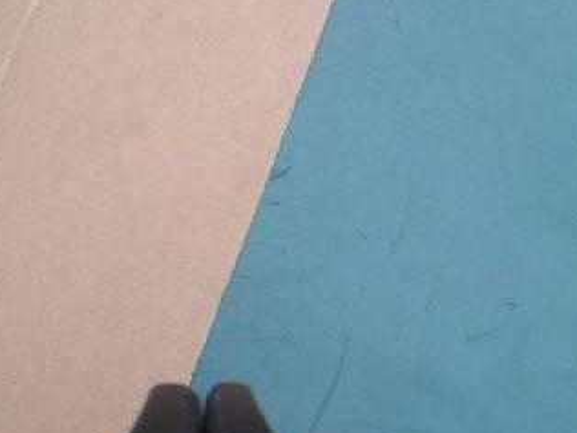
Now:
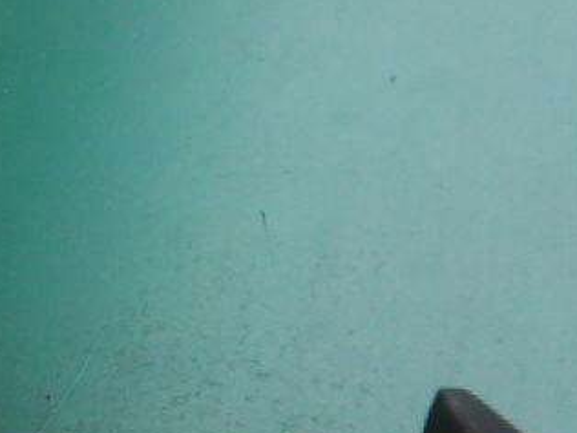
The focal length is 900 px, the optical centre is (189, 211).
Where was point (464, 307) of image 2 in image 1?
out of view
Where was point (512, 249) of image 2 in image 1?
out of view
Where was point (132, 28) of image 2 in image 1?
out of view
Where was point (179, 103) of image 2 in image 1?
out of view
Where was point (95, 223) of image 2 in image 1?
out of view
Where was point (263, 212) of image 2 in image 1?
out of view
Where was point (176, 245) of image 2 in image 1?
out of view
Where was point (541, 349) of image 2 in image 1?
out of view
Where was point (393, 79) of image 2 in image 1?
out of view
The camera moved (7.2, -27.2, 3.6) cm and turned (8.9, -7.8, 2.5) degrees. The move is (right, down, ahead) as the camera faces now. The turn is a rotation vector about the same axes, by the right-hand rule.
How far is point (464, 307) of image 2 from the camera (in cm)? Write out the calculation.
Match in image 1: out of view, so can't triangulate
Depth by eye ≈ 36.5 cm
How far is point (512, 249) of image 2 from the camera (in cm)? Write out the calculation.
Match in image 1: out of view, so can't triangulate
Depth by eye ≈ 37.2 cm
